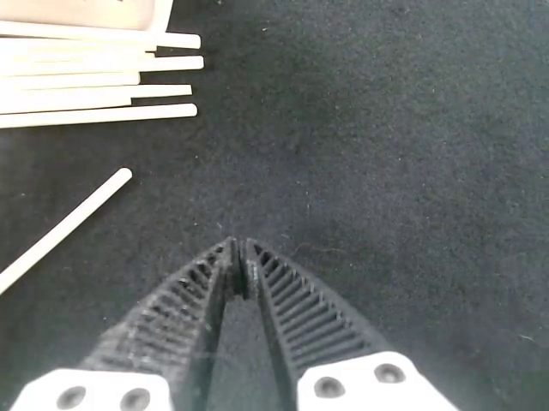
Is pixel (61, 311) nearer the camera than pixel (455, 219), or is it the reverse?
pixel (61, 311)
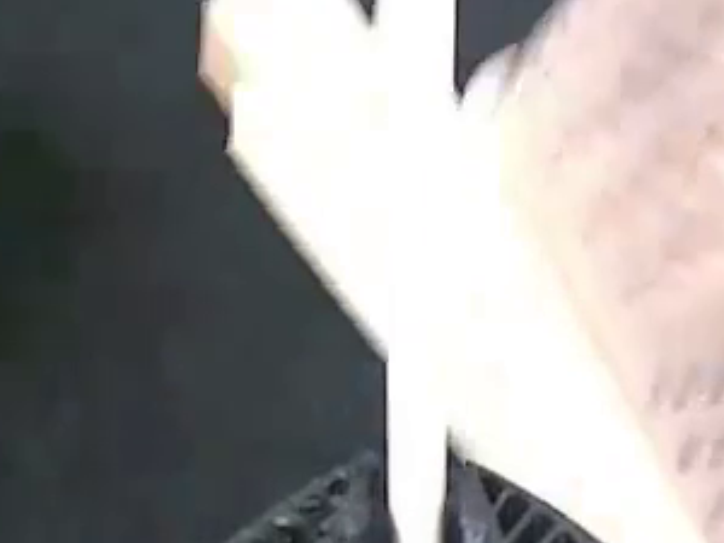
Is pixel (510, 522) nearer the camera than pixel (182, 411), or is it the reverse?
pixel (510, 522)
